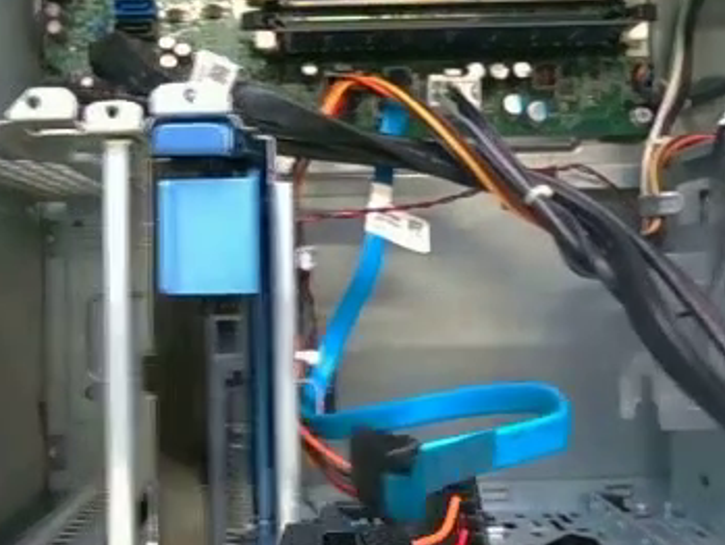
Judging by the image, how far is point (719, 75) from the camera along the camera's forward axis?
349 mm

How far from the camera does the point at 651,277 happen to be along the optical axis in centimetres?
24.7

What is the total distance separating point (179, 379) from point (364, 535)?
58 millimetres

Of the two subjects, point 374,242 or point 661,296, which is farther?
point 374,242

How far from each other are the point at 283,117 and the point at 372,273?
0.060m

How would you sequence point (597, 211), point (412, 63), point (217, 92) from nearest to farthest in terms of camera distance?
1. point (217, 92)
2. point (597, 211)
3. point (412, 63)

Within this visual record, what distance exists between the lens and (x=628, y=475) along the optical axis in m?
0.354

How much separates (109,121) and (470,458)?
0.114 m

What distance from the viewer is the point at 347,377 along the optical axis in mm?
346

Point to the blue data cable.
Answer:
(455, 458)

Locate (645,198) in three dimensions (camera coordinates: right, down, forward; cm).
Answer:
(10.5, -2.8, 31.8)

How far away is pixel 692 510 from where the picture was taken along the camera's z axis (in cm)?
32.6

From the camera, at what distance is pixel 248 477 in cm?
19.1

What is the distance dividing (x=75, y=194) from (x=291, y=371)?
0.164 meters

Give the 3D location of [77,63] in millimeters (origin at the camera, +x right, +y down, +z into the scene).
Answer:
(-114, -84, 318)

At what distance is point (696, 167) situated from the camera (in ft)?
0.984

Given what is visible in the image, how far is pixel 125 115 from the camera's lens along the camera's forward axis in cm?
18.2

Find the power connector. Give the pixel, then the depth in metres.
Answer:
(437, 535), 0.186 metres

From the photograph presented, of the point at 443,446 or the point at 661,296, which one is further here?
the point at 661,296
